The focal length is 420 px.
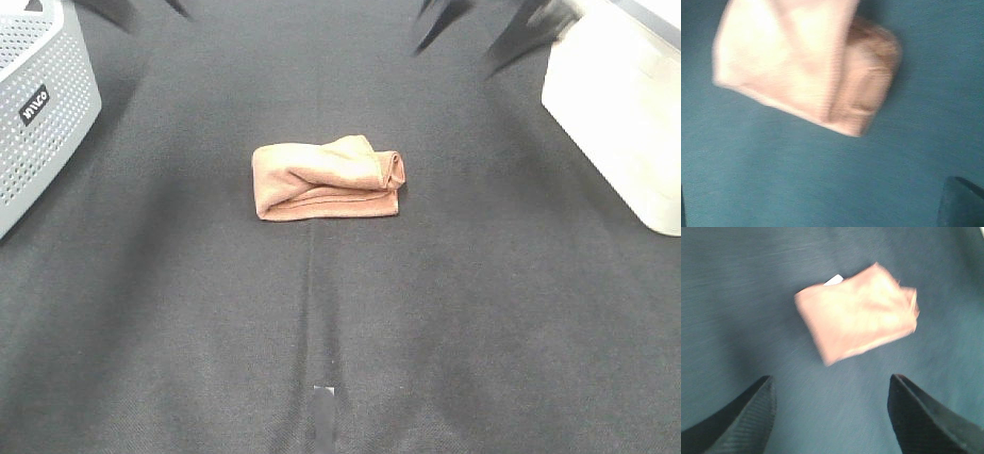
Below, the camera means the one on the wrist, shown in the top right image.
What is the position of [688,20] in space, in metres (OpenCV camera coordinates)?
(-0.132, -0.085, 0.387)

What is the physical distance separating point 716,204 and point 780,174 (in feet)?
0.231

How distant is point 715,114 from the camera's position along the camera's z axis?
0.360m

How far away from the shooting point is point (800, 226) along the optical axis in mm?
315

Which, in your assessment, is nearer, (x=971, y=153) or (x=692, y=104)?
(x=971, y=153)

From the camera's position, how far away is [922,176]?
27.9 centimetres

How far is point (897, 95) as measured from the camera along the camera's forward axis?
29.0 cm

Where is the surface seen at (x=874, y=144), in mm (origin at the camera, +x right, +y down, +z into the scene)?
(29, 22, 293)

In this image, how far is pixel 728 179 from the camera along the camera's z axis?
0.349m

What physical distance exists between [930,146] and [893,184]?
36mm

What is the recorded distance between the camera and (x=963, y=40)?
0.274 metres

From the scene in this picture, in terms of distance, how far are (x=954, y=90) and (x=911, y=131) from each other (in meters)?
0.037

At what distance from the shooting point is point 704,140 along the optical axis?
0.364 metres

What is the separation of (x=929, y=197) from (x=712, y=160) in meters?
0.184

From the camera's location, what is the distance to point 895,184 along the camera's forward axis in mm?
286

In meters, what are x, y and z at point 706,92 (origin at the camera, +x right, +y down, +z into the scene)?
(-0.110, -0.018, 0.368)

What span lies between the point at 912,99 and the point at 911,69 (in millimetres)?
20

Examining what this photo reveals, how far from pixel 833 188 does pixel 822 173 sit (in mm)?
13

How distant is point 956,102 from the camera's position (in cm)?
27.4
